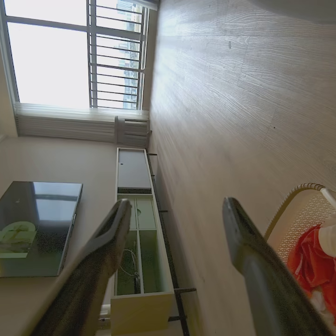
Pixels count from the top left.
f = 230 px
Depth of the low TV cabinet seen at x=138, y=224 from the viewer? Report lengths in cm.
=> 181
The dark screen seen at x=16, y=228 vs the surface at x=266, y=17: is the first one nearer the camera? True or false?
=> false
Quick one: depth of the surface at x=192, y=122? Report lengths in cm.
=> 157
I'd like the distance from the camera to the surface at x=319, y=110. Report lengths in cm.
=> 55
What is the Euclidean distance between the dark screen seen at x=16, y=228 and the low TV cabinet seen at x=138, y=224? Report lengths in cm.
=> 112
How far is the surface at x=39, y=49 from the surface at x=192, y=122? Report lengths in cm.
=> 349
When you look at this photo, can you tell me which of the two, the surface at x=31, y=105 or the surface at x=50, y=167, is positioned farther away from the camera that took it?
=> surface at x=31, y=105
